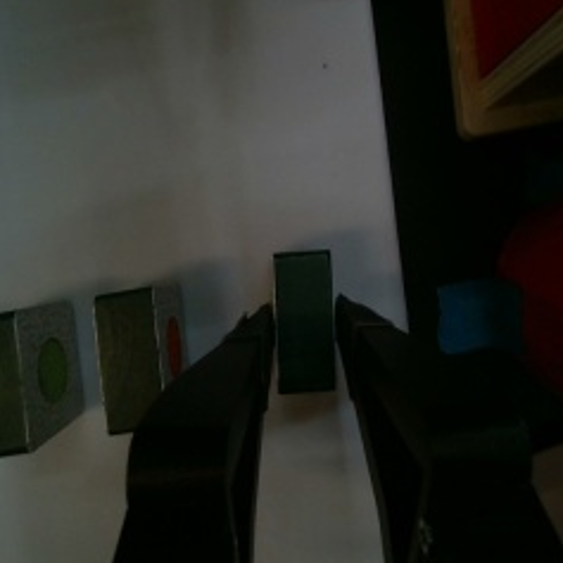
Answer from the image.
> Please tell me the depth of pixel (257, 89) as seen from the camera. Use millimeters. Roughly is fine. Return JSON.
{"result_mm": 158}
> What's the front-to-back distance from pixel (8, 435) to pixel (162, 89), relative to the camera? Use millimeters. Roughly is fine. Return JSON.
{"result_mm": 34}
> Find the distance between pixel (205, 245) and the camera. Use millimeters. Roughly is fine. Return JSON.
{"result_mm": 159}
> Pixel (162, 89) from pixel (492, 300), distance? Use millimeters. Roughly is fine. Return JSON.
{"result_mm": 160}
> what's the real distance pixel (8, 435) to pixel (205, 245)
Use millimeters. Roughly is fine. Return JSON.
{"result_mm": 84}
> the camera and pixel (492, 300) less than 340 millimeters apart? Return JSON.
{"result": true}
